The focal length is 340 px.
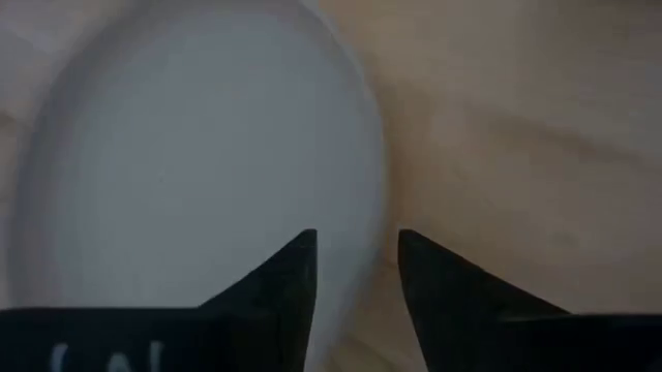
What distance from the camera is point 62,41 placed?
0.677 ft

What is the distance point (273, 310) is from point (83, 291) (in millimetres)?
152

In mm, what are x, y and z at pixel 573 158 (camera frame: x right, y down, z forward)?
(74, -9, 103)

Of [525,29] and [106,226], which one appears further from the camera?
[106,226]

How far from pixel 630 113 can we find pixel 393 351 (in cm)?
10.5

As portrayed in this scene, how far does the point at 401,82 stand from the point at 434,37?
2.0 cm

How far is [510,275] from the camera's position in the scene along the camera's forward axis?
0.103m

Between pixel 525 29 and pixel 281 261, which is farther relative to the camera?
pixel 525 29

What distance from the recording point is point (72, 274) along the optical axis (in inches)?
6.36

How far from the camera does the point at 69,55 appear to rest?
185 millimetres

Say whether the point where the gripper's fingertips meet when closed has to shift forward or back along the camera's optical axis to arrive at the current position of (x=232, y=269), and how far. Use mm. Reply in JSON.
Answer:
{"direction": "forward", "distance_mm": 30}

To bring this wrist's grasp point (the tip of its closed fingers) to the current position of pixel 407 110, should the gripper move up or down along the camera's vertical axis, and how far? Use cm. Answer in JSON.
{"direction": "up", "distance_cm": 4.8}

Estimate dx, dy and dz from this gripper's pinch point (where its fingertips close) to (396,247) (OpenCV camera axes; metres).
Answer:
(0.012, 0.001, 0.006)

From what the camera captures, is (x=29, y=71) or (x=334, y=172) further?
(x=29, y=71)

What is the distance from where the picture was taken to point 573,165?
102 millimetres

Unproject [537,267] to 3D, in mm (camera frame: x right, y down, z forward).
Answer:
(62, 24, 101)

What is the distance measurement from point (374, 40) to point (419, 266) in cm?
9.1

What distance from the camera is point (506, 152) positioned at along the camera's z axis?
4.31 inches

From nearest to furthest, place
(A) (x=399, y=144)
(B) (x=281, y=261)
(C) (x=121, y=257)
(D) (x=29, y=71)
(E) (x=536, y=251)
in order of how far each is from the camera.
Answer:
1. (B) (x=281, y=261)
2. (E) (x=536, y=251)
3. (A) (x=399, y=144)
4. (C) (x=121, y=257)
5. (D) (x=29, y=71)

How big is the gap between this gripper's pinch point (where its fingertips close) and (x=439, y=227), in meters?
0.026

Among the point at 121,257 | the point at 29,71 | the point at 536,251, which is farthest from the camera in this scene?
the point at 29,71

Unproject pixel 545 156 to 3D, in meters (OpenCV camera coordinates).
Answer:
(0.067, -0.010, 0.106)

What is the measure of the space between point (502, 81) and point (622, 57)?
34 mm

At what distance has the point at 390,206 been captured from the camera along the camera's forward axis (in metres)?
0.120

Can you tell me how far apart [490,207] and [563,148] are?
0.093 ft

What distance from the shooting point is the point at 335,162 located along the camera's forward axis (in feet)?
0.418

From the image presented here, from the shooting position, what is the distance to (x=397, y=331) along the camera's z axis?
112 millimetres
